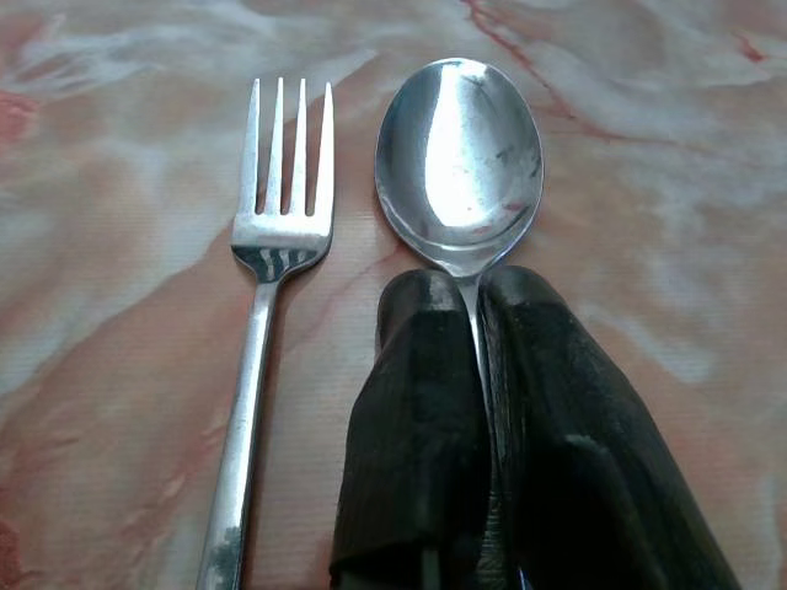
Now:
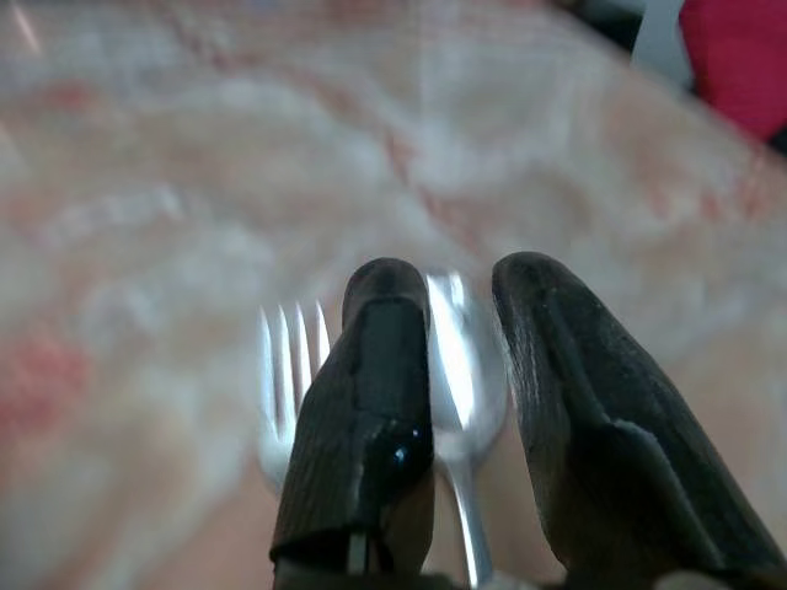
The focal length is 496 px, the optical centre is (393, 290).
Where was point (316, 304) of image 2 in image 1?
[326, 87]
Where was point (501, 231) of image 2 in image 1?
[557, 45]
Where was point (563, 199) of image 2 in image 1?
[636, 23]
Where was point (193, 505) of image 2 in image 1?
[149, 279]
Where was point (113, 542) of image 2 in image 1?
[45, 304]
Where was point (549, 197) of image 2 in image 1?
[619, 17]
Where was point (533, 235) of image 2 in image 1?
[595, 55]
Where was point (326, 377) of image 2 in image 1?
on the gripper
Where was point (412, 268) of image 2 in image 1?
on the gripper
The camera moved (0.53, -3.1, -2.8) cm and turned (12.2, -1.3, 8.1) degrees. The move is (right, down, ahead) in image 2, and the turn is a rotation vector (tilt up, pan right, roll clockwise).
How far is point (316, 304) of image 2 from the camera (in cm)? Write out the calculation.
In image 1: (326, 87)
Lens distortion: small
Without the rotation = (326, 87) rotated by (-12.2, 1.3, -8.1) degrees = (322, 212)
Disparity in y = 212 - 304 = -92 px
Pixels from centre = 212 - 290 = -78 px
Depth = (focal length * move down - pixels from centre * move ahead) / disparity = (496 * (-3.1) - (-78) * (-2.8)) / (-92) = (-1537.6 - 218.4) / (-92) = -1756 / (-92) = 19.1 cm
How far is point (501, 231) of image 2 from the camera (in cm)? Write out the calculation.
In image 1: (557, 45)
Lens distortion: small
Without the rotation = (557, 45) rotated by (-12.2, 1.3, -8.1) degrees = (529, 145)
Disparity in y = 145 - 231 = -86 px
Pixels from centre = 145 - 290 = -145 px
Depth = (focal length * move down - pixels from centre * move ahead) / disparity = (496 * (-3.1) - (-145) * (-2.8)) / (-86) = (-1537.6 - 406) / (-86) = -1943.6 / (-86) = 22.6 cm
